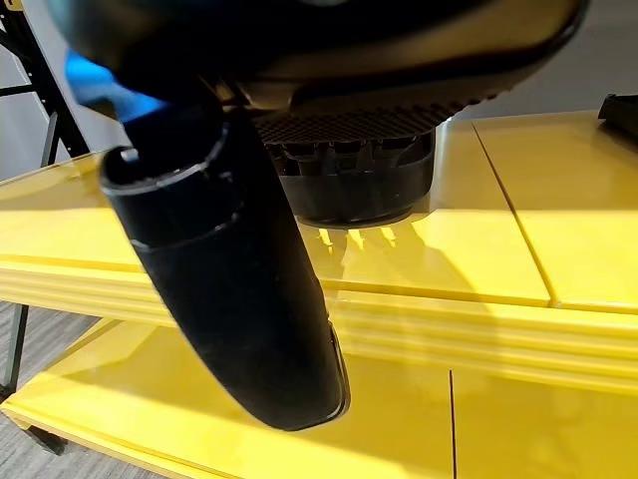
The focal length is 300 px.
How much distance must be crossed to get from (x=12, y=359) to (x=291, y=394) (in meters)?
0.891

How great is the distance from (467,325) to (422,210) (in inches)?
4.24

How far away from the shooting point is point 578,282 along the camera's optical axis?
0.156 metres

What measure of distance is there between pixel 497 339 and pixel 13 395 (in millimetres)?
970

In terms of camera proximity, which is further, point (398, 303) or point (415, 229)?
point (415, 229)

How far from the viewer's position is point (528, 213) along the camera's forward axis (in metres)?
0.218

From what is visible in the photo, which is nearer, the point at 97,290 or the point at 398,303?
the point at 398,303

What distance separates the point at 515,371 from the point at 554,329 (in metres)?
0.035

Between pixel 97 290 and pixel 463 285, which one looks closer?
pixel 463 285

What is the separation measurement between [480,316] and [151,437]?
63.1 cm

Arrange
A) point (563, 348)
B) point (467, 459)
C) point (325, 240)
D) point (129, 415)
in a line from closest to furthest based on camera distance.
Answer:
point (563, 348), point (325, 240), point (467, 459), point (129, 415)

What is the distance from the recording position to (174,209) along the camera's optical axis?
0.056m

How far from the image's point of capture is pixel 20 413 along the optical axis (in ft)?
2.036

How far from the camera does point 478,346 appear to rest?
16.0 cm

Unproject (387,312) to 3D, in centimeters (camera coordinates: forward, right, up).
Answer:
(16.6, 3.8, -3.6)

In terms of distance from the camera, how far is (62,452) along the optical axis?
2.411 feet

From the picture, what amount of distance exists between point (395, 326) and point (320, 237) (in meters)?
0.077

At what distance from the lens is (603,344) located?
0.455 ft

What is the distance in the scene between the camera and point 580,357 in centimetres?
14.6

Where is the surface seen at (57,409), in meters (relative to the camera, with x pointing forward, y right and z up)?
(0.622, -0.547, -0.339)

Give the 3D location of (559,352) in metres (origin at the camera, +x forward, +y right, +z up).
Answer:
(0.148, 0.119, -0.052)

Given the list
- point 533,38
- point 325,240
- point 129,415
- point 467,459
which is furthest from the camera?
point 129,415

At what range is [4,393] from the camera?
652 millimetres
